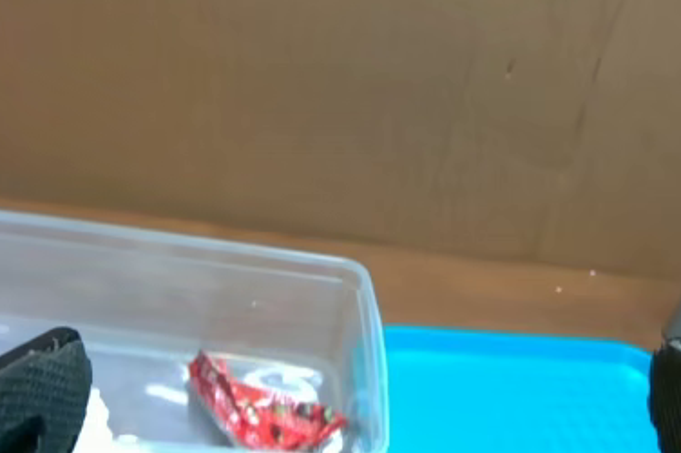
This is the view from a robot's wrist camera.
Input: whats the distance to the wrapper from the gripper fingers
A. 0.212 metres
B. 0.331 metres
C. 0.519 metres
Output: B. 0.331 metres
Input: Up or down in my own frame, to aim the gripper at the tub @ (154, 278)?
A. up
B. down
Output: B. down
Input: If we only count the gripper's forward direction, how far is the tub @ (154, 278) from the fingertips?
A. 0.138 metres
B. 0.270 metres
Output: B. 0.270 metres
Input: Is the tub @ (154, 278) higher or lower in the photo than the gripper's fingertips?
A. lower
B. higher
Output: B. higher
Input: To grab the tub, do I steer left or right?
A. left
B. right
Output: A. left
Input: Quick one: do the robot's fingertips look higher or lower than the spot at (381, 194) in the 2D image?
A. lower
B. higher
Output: A. lower
